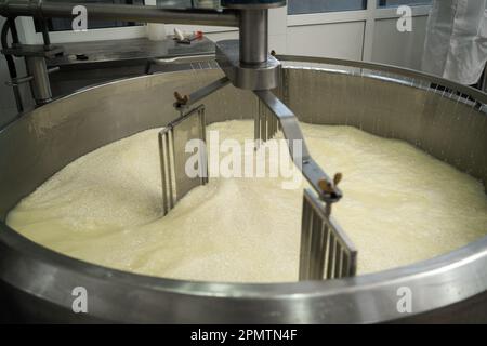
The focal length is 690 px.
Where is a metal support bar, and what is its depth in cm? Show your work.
Pixel: (304, 154)
Opposite edges: (265, 91), (333, 202)
Size in pixels = sqrt((333 - 265)**2 + (202 - 91)**2) = 130 px
True size ~ 36.6 cm
Distance = focal length * true size / size in pixels = 690 * 36.6 / 130 = 194.3 cm
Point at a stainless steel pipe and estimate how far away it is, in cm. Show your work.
Pixel: (253, 36)
Opposite edges: (253, 64), (254, 10)
Size in pixels = sqrt((254 - 253)**2 + (64 - 10)**2) = 54 px
True size ~ 15.8 cm
Distance = focal length * true size / size in pixels = 690 * 15.8 / 54 = 201.9 cm
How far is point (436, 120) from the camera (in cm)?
264.3
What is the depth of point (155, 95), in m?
2.902
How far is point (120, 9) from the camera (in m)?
2.051
